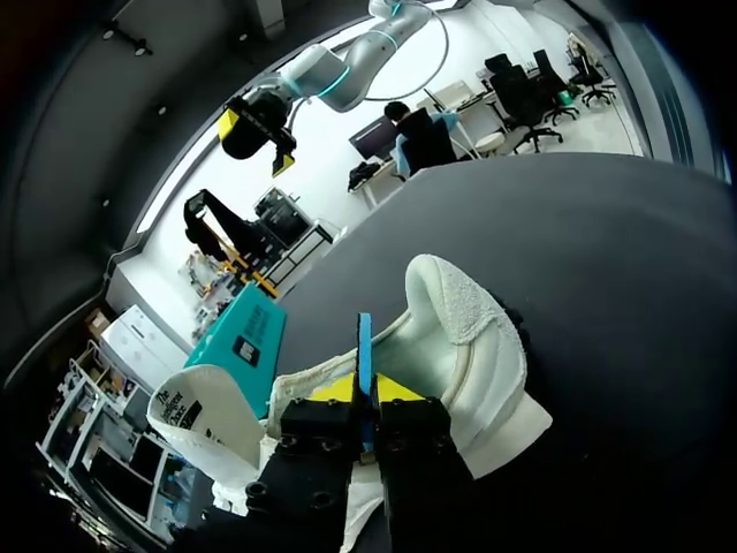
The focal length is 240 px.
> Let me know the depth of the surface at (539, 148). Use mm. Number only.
1864
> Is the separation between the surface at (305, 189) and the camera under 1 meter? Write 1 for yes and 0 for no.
0
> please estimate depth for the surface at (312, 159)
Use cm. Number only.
267.9
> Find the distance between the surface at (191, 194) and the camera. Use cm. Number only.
251.7
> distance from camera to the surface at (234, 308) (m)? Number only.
0.465
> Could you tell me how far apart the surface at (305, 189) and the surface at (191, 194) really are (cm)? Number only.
163.8
